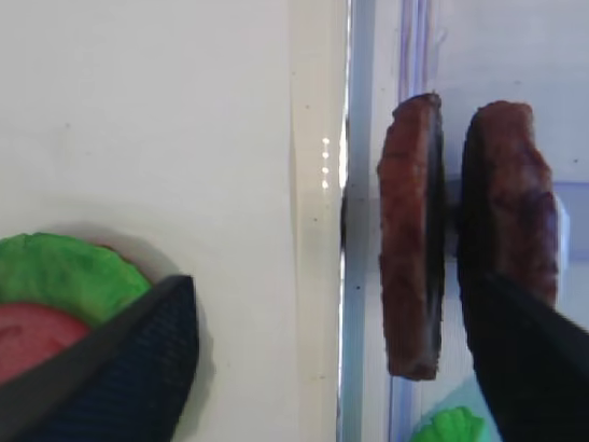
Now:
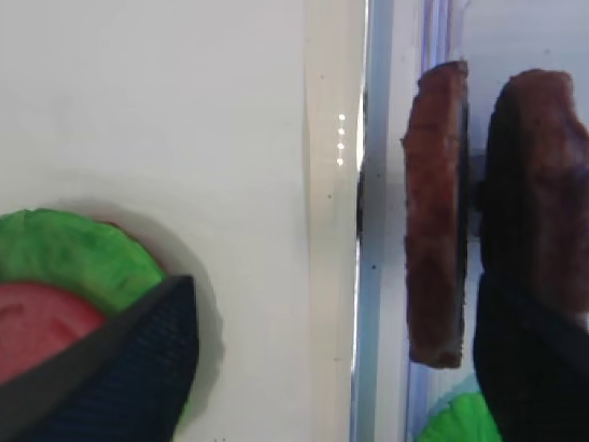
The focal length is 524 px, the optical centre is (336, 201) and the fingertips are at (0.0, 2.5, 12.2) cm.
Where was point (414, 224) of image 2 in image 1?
[388, 244]
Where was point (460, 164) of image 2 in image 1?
[428, 189]
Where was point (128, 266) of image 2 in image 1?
[123, 288]
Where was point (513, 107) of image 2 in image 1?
[479, 136]
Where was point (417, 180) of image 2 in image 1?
[389, 204]
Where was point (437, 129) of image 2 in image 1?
[407, 157]
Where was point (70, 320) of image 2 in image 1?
[66, 341]
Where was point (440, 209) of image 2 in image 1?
[410, 230]
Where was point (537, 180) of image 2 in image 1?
[498, 203]
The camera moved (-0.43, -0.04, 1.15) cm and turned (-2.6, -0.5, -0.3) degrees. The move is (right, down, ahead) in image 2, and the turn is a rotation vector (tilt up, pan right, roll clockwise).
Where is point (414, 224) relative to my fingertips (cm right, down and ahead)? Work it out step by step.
In image 1: (388, 244)
Lens distortion: small
Corrected for the turn = (388, 244) rotated by (2.6, 0.5, 0.3) degrees = (392, 220)
Disparity in x = 392 - 414 = -22 px
Pixels from centre = 392 - 336 = 56 px
Depth = (focal length * move right - pixels from centre * move ahead) / disparity = (524 * (-0.43) - 56 * 1.15) / (-22) = (-225.32 - 64.4) / (-22) = -289.72 / (-22) = 13.2 cm
Right of the camera = (x - centre x) * depth / focal length = (414 - 336) * 13.2 / 524 = 2.0 cm
Down from the camera = (y - centre y) * depth / focal length = (224 - 201) * 13.2 / 524 = 0.6 cm
Offset = (right, down, depth) - fingertips = (2.0, 0.6, 13.2) - (0.0, 2.5, 12.2) = (2.0, -1.9, 1.0) cm
Would the fingertips close on that exact spot? maybe
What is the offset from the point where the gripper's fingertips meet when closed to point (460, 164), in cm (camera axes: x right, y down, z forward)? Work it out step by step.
In image 1: (428, 189)
Lens distortion: small
Corrected for the turn = (428, 189) rotated by (2.6, 0.5, 0.3) degrees = (433, 166)
Disparity in x = 433 - 460 = -27 px
Pixels from centre = 433 - 336 = 97 px
Depth = (focal length * move right - pixels from centre * move ahead) / disparity = (524 * (-0.43) - 97 * 1.15) / (-27) = (-225.32 - 111.55) / (-27) = -336.87 / (-27) = 12.5 cm
Right of the camera = (x - centre x) * depth / focal length = (460 - 336) * 12.5 / 524 = 3.0 cm
Down from the camera = (y - centre y) * depth / focal length = (164 - 201) * 12.5 / 524 = -0.9 cm
Offset = (right, down, depth) - fingertips = (3.0, -0.9, 12.5) - (0.0, 2.5, 12.2) = (3.0, -3.4, 0.3) cm
Would the fingertips close on that exact spot? no
